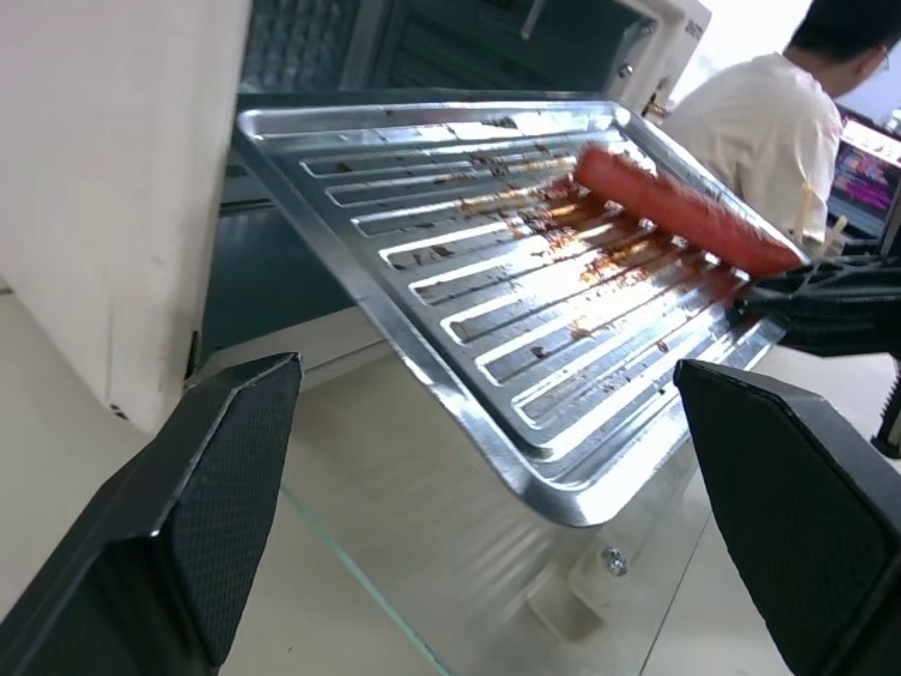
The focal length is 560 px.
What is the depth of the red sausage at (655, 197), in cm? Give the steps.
Actual size ≈ 11.1 cm
Edges: (580, 158), (789, 268)
Size in pixels = √((789 − 580)² + (268 − 158)²) = 236 px
Distance from the camera = focal length × actual size ÷ size in pixels = 560 × 11.1 ÷ 236 = 26.3 cm
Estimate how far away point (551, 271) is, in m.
0.212
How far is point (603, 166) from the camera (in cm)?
26.4
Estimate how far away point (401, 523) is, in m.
0.210
